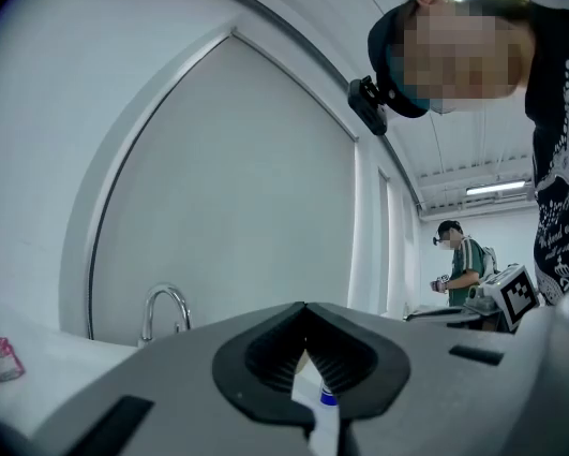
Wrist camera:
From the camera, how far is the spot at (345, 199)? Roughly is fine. 136 centimetres.
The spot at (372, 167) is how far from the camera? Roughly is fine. 143 centimetres.
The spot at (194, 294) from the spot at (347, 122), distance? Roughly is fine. 192 centimetres.
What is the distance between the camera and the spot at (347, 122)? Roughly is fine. 145 centimetres.
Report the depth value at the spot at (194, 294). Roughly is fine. 60 centimetres.
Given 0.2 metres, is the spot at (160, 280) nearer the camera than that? No.
